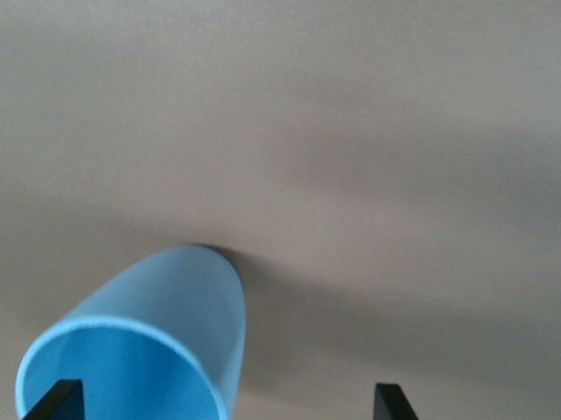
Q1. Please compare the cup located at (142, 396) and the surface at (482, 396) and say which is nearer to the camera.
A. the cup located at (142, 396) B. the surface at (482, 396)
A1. A. the cup located at (142, 396)

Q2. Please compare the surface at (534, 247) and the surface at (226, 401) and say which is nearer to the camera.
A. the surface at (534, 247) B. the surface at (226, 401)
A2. B. the surface at (226, 401)

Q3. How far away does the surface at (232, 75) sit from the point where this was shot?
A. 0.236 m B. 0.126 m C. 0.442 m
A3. A. 0.236 m

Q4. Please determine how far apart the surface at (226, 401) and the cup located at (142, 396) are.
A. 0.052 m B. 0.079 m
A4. B. 0.079 m

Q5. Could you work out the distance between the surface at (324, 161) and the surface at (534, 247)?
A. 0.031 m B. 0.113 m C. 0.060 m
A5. B. 0.113 m

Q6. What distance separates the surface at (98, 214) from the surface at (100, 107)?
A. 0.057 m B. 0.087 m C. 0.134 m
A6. A. 0.057 m

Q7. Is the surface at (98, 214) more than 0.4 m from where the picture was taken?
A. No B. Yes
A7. A. No

